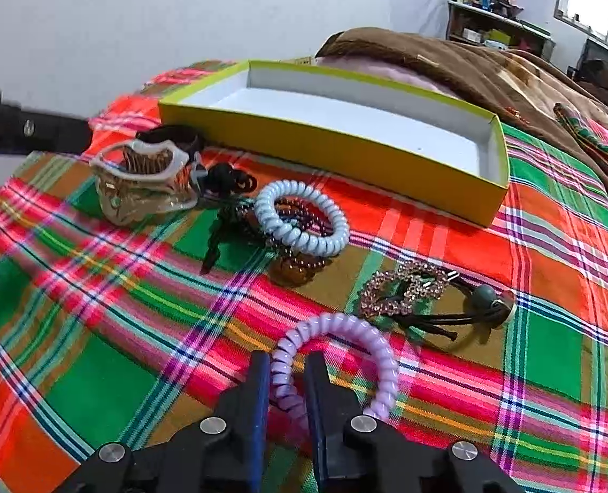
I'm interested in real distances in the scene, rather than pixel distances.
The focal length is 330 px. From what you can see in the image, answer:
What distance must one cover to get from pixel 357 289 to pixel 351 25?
1554 millimetres

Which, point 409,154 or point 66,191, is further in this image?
point 66,191

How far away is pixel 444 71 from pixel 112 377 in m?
0.581

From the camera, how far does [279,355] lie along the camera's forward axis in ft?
0.408

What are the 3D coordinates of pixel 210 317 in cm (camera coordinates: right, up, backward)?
(-4.2, -3.1, -14.1)

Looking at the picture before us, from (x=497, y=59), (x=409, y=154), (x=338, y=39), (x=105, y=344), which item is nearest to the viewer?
(x=105, y=344)

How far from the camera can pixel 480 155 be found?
0.259 metres

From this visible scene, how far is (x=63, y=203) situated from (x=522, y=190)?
0.366 metres

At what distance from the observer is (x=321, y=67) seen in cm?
32.7

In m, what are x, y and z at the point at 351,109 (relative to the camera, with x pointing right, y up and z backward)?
(0.048, 0.137, -0.308)

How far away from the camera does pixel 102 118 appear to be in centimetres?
30.8

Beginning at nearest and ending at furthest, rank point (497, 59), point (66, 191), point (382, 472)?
point (382, 472)
point (66, 191)
point (497, 59)

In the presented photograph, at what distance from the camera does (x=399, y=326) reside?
0.470 feet

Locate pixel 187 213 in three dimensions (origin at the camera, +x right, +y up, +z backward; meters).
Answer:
(-0.070, 0.021, -0.191)

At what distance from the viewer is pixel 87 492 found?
0.043 metres

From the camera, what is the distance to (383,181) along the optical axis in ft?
0.693

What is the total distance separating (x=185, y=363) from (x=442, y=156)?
0.242 m

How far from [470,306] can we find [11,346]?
0.245 m

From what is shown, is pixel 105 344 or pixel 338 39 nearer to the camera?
pixel 105 344

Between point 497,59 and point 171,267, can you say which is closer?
point 171,267

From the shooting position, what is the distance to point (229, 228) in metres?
0.179

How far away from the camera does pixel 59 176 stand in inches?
9.02
